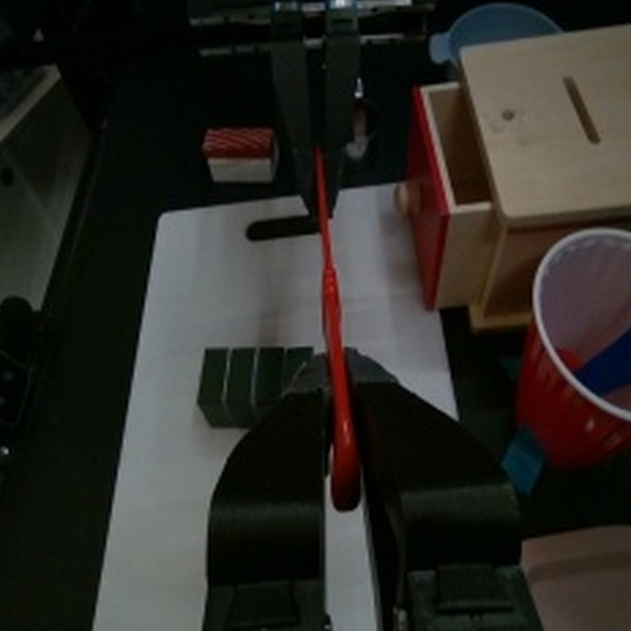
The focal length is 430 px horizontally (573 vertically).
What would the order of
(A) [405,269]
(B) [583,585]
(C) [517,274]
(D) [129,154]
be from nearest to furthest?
1. (B) [583,585]
2. (C) [517,274]
3. (A) [405,269]
4. (D) [129,154]

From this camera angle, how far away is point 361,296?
1.195 feet

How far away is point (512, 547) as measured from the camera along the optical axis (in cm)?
7.1

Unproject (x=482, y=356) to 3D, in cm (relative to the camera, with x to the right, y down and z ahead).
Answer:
(13.0, 2.4, 33.1)

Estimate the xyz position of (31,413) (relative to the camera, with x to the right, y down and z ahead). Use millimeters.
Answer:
(-233, 61, 348)

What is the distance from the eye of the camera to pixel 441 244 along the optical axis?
29.7 cm

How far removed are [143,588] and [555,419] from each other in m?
0.28

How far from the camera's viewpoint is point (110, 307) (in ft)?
1.26

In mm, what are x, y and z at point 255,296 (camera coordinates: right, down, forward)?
(-53, -12, 375)

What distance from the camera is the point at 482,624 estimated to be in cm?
6.5

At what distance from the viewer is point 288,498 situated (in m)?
0.07

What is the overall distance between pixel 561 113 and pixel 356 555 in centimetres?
26.5

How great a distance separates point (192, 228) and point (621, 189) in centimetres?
34.4

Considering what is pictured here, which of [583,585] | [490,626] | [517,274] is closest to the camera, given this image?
[490,626]

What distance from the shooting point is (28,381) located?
0.35 m

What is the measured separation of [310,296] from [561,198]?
0.20 m

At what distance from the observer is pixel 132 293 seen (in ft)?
1.28

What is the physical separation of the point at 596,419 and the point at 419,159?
187mm

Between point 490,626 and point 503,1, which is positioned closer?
point 490,626

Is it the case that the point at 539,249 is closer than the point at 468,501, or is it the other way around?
the point at 468,501

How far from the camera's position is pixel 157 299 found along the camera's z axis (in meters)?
0.39

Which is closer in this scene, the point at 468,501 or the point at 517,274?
the point at 468,501

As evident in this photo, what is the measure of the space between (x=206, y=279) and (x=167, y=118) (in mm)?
189
